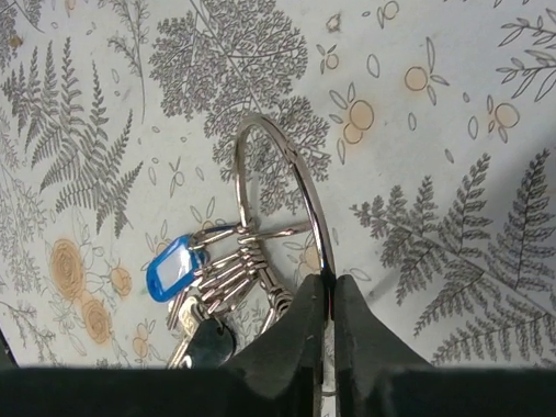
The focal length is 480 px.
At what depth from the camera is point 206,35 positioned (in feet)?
0.730

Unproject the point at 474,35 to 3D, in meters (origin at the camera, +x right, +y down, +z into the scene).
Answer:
(0.063, -0.056, 0.148)

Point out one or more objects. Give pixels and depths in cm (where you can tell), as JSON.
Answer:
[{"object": "keyring", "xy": [310, 207]}, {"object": "black-headed key", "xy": [213, 341], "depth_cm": 22.6}, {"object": "blue-tagged key", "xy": [170, 268], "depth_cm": 23.9}]

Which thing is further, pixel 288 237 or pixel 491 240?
pixel 288 237

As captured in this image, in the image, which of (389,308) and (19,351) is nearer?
(389,308)

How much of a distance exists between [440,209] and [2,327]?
1.172ft

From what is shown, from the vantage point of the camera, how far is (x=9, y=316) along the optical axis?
37.3 centimetres

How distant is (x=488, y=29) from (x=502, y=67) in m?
0.013

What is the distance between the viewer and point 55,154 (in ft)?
1.024

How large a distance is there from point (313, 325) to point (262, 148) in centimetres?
11.9

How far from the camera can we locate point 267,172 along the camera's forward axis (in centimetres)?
20.6

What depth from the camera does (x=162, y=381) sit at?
0.034 meters

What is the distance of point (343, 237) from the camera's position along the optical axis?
0.605 ft

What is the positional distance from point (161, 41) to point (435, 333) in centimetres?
18.6

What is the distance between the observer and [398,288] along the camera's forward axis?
0.560ft

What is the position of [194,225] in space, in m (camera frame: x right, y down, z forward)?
(-0.040, 0.009, 0.238)

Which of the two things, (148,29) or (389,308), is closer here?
(389,308)

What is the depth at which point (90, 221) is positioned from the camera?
29.4 centimetres
